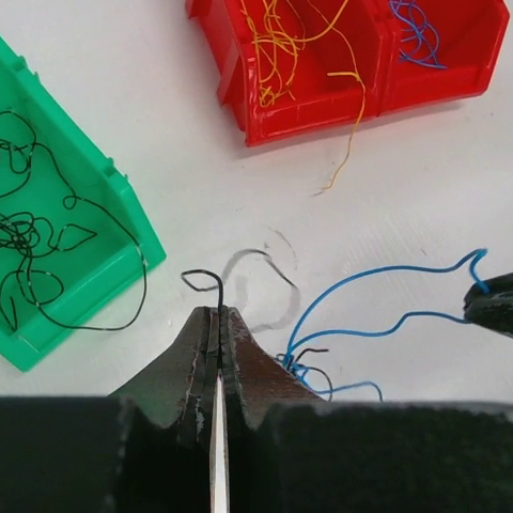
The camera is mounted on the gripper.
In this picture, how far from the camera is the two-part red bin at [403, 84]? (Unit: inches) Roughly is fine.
15
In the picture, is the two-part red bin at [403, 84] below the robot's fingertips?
Nope
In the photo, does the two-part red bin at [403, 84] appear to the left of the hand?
Nope
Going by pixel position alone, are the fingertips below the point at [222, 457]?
Nope
